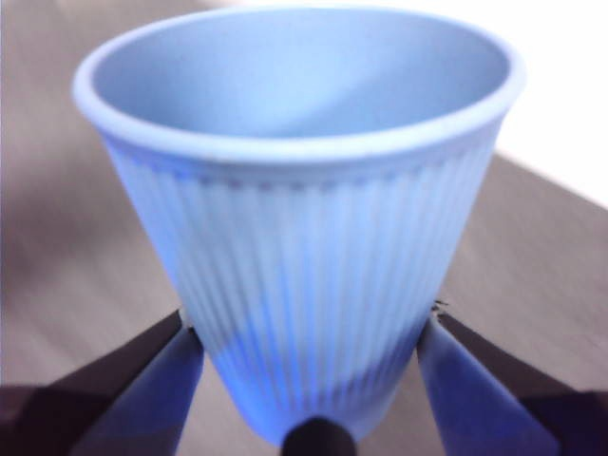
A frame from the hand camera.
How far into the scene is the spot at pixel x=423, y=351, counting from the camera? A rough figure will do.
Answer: roughly 12 cm
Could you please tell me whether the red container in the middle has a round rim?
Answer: The container has a round rim, but it is blue rather than red.
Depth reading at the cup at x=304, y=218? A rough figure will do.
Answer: roughly 6 cm
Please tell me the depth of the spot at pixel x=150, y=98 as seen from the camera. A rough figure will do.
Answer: roughly 9 cm
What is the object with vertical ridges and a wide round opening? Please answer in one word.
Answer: Cup
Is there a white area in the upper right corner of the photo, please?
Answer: Yes, there is.
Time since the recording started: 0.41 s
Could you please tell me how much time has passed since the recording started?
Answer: 0.41 seconds have passed since the recording started.
